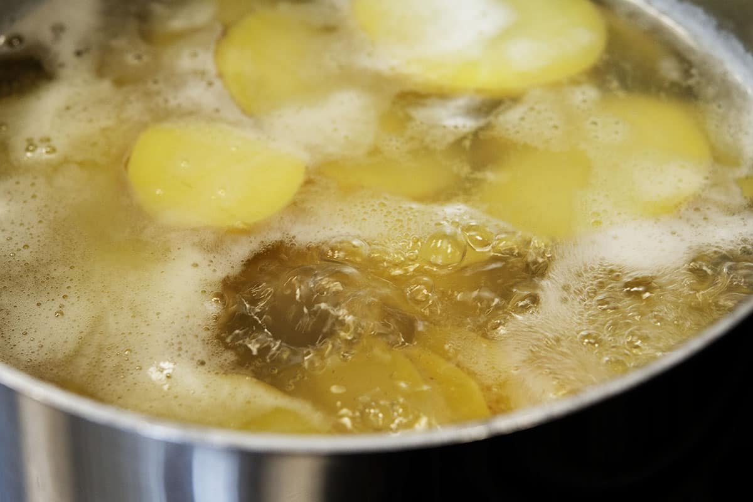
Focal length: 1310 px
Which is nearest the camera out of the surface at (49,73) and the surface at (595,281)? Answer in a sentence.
Between the surface at (49,73) and the surface at (595,281), the lens is nearest to the surface at (595,281).
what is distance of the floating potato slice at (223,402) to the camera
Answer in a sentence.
In camera coordinates, the floating potato slice at (223,402) has a depth of 314 mm.
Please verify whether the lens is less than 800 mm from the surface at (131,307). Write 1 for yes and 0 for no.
1
